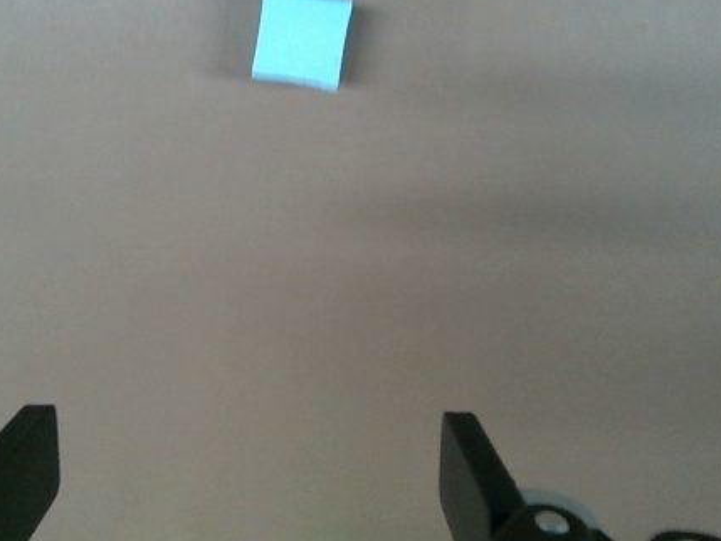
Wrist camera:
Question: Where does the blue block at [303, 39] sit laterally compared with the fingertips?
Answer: About 18mm right.

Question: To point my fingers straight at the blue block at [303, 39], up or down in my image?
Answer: Go up.

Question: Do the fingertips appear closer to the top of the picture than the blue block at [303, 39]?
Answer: No.

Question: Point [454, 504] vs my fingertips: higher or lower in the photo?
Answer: Point [454, 504] is lower in the photo.

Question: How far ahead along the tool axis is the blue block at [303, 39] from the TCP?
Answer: 285mm ahead.

